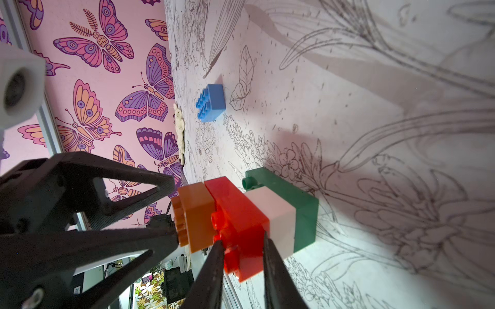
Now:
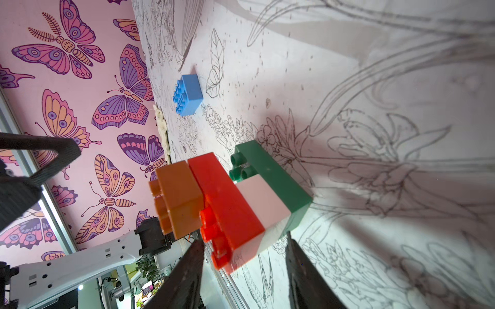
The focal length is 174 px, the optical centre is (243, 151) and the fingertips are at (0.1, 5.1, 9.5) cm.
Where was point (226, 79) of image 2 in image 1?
[252, 96]
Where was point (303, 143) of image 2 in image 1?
[329, 176]
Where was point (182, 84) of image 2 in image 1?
[207, 93]
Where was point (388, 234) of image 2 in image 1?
[417, 292]
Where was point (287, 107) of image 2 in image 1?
[316, 137]
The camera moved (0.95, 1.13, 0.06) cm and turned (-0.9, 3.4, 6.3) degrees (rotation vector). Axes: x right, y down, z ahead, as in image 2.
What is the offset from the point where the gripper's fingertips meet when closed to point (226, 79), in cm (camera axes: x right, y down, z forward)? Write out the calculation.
Same point in image 1: (252, 96)
Lens distortion: small, but non-square pixels can throw off triangulation
Estimated depth ≈ 16.2 cm
Right of the camera ≈ -1.6 cm
Down from the camera ≈ -6.2 cm
From the fingertips = (right, down, depth) − fingertips = (-1.6, -6.2, 16.2) − (0.1, 5.1, 9.5) = (-1.7, -11.3, 6.7) cm
Is that point where the fingertips would close? no
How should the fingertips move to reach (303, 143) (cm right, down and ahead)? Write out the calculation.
Same point in image 1: (329, 176)
Lens distortion: small, but non-square pixels can throw off triangulation
Estimated depth ≈ 10.4 cm
Right of the camera = (x − centre x) × depth ÷ focal length = (303 − 243) × 10.4 ÷ 174 = 3.6 cm
Down from the camera = (y − centre y) × depth ÷ focal length = (143 − 151) × 10.4 ÷ 174 = -0.5 cm
From the fingertips = (right, down, depth) − fingertips = (3.6, -0.5, 10.4) − (0.1, 5.1, 9.5) = (3.5, -5.6, 0.9) cm
Is that point where the fingertips would close? no
